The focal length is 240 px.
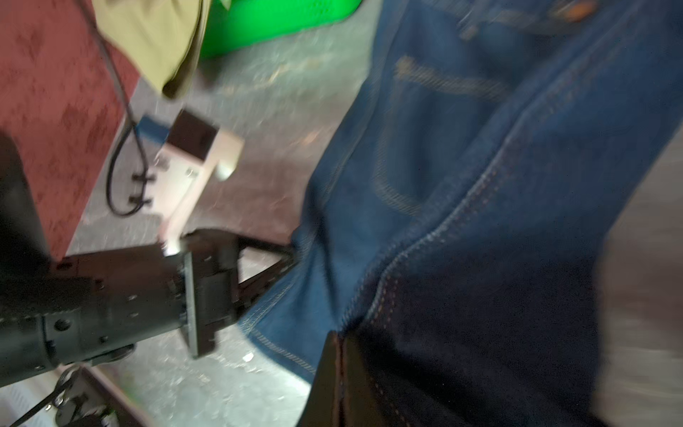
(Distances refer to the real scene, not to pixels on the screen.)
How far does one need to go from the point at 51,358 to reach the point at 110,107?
0.529 metres

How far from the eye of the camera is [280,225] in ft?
0.926

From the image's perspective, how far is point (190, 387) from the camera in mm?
284

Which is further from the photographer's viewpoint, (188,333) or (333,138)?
(333,138)

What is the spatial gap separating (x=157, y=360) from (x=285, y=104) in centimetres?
35.1

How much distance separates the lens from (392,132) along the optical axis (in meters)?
0.234

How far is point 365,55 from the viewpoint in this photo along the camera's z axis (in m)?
0.287

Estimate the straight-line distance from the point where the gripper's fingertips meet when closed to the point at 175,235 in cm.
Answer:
13.0

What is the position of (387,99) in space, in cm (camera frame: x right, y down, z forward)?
(5.2, -10.2, 24.3)

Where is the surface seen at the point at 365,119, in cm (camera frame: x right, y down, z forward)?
(3.0, -8.8, 25.7)

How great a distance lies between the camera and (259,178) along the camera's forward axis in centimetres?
30.7

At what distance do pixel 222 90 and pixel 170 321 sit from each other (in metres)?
0.320

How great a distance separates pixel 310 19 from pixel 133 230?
0.386 meters

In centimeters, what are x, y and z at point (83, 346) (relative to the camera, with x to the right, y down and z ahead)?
(-13.1, 6.7, 12.4)

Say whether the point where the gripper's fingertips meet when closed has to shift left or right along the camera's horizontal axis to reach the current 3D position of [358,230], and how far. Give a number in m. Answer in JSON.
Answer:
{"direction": "right", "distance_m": 0.021}

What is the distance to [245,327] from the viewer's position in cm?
24.0

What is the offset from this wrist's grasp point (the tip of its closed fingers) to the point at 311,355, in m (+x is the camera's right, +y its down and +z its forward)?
(-0.023, 0.082, 0.135)

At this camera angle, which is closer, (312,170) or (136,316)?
(136,316)

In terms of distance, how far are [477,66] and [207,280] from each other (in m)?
0.268

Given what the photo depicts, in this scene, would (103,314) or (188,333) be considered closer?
(103,314)

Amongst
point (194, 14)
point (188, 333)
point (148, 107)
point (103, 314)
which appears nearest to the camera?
point (103, 314)

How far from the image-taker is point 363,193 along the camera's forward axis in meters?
0.238

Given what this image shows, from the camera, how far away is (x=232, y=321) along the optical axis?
15.8cm

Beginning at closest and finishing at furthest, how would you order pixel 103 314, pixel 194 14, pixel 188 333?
1. pixel 103 314
2. pixel 188 333
3. pixel 194 14

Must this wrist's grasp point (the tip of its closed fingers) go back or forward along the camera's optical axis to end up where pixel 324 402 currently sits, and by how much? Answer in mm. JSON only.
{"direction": "back", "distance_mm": 33}

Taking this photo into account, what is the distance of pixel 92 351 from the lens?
127 mm

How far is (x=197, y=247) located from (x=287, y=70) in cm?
26.9
